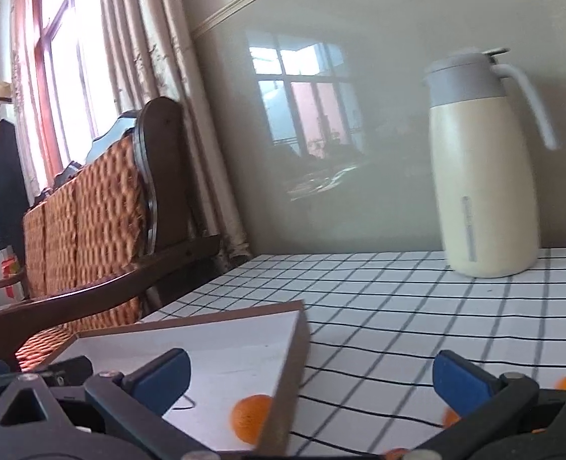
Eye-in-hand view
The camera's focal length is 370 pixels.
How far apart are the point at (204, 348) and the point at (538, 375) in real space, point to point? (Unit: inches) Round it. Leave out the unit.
14

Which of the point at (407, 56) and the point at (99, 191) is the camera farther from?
point at (99, 191)

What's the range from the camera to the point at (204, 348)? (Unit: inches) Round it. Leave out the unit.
16

